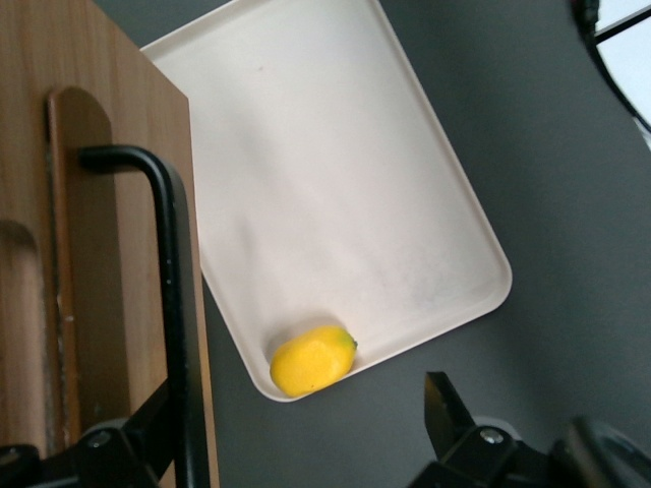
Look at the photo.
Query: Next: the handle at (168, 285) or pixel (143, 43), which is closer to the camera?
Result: handle at (168, 285)
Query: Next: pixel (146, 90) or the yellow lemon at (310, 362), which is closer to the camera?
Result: pixel (146, 90)
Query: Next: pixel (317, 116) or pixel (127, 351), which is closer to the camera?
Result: pixel (127, 351)
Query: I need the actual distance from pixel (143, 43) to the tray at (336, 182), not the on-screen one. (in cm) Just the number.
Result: 25
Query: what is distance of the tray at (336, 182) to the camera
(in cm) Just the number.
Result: 39
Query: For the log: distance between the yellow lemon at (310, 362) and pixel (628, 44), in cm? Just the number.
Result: 42
